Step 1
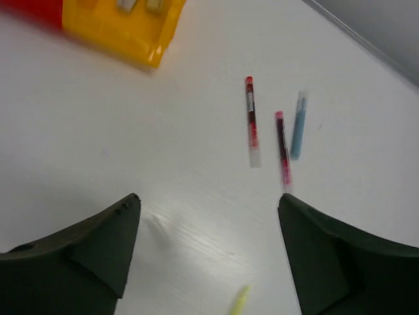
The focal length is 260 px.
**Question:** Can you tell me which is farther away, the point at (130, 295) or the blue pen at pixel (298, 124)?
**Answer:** The blue pen at pixel (298, 124)

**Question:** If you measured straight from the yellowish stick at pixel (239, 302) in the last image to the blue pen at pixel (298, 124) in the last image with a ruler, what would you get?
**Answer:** About 252 mm

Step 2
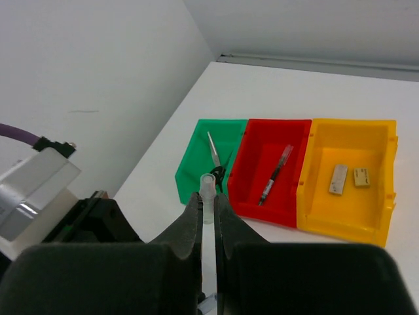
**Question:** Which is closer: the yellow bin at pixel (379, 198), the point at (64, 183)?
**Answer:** The point at (64, 183)

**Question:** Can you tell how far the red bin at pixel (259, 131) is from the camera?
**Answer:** About 511 mm

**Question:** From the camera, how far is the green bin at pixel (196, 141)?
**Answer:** About 556 mm

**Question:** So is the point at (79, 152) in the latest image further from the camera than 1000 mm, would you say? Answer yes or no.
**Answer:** No

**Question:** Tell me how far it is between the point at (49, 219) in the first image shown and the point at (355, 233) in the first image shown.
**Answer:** About 291 mm

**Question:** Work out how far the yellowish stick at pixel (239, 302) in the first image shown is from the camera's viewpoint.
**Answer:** About 302 mm

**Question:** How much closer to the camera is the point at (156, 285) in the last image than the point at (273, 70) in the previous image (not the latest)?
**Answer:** 364 mm

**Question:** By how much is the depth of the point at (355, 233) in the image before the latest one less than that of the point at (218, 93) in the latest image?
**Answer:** 629 mm

